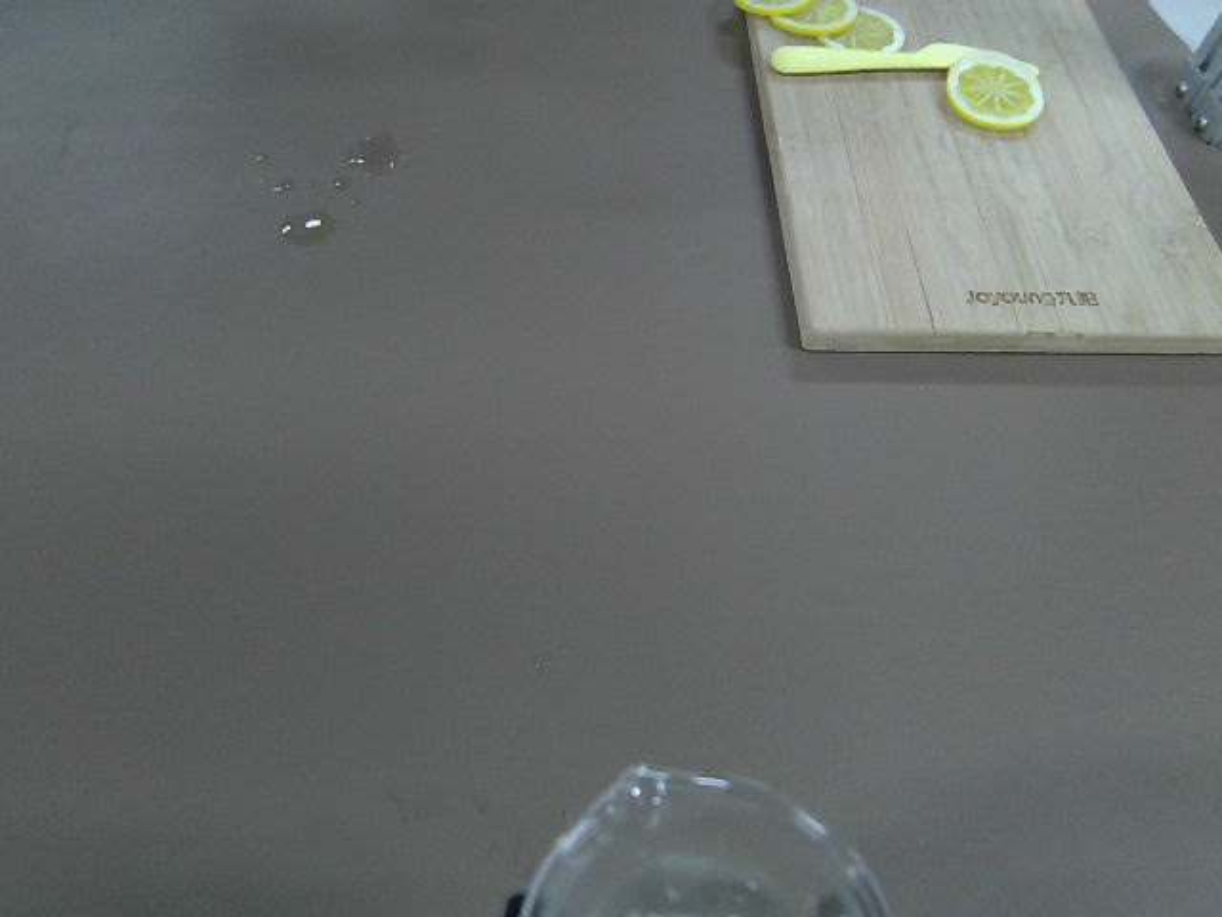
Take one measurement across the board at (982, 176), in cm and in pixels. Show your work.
Actual size ≈ 23.9 cm
Edges: (774, 176), (1179, 176)
Size in the image = 1179 − 774 = 405 px
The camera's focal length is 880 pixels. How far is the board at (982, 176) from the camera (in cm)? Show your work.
Distance from the camera = focal length × actual size ÷ size in the image = 880 × 23.9 ÷ 405 = 51.9 cm
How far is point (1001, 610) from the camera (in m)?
0.38
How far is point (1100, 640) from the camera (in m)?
0.37
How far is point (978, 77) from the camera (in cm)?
54.1
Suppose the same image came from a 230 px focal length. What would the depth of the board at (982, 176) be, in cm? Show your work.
Distance from the camera = focal length × actual size ÷ size in the image = 230 × 23.9 ÷ 405 = 13.6 cm
